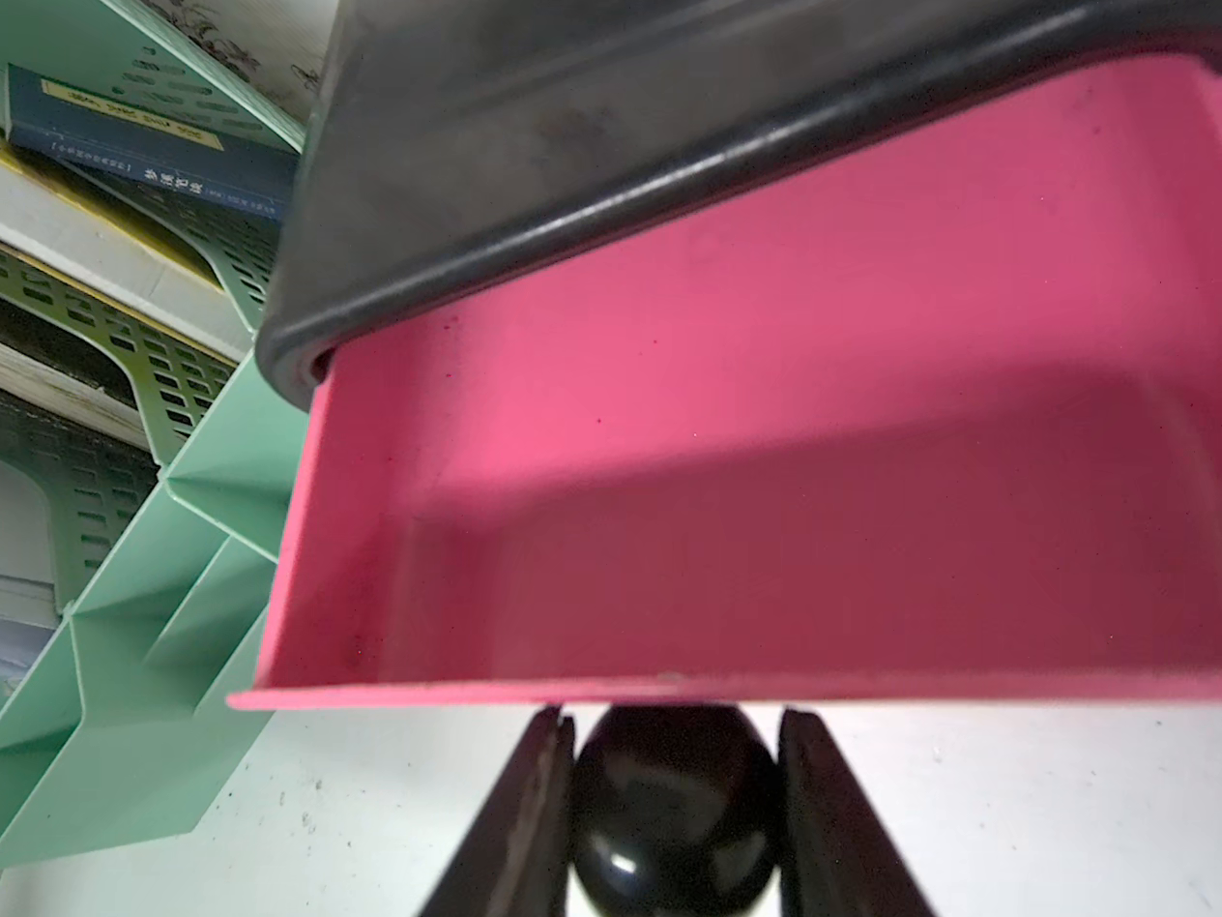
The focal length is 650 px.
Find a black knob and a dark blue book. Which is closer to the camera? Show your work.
Black knob: pixel (673, 772), depth ≈ 8.1 cm
Dark blue book: pixel (93, 131), depth ≈ 35.4 cm
Compare the depths: 8.1 < 35.4
Answer: black knob
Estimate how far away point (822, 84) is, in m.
0.089
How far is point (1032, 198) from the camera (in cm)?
11.6
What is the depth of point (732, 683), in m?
0.085
